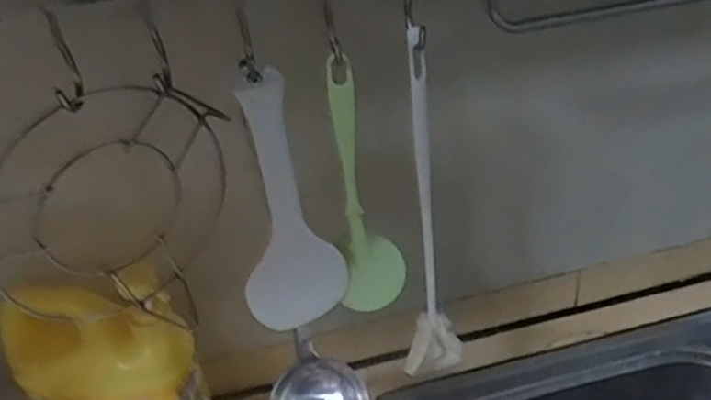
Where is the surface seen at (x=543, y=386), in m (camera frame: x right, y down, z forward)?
(0.198, 0.197, 0.727)

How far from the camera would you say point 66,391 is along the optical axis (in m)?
0.55

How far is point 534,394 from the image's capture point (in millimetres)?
721

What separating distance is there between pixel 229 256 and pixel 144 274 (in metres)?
0.10

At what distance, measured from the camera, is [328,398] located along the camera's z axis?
49.6 centimetres

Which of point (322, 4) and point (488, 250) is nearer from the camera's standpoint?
point (322, 4)

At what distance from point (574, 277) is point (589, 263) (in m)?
0.02

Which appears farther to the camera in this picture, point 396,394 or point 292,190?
point 396,394

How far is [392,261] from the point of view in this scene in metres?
0.48

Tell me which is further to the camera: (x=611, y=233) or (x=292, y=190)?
(x=611, y=233)

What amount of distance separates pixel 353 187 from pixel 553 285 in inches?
16.04

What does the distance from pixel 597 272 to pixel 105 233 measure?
1.705ft

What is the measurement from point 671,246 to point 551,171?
199mm

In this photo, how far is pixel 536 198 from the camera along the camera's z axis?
0.71 m

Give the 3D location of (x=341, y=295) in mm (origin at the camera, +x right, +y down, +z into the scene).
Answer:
(-10, 67, 479)

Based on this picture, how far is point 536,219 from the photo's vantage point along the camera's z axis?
2.375ft

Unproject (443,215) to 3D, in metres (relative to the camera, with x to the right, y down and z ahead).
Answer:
(0.087, 0.015, 0.685)

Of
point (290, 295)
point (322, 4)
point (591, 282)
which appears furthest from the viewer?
point (591, 282)

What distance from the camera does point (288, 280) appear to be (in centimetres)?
46.0

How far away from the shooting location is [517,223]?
28.28 inches

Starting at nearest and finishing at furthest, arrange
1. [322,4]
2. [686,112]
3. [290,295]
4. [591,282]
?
[322,4]
[290,295]
[686,112]
[591,282]

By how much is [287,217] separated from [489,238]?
0.34 metres

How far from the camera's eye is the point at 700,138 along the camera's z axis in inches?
28.38
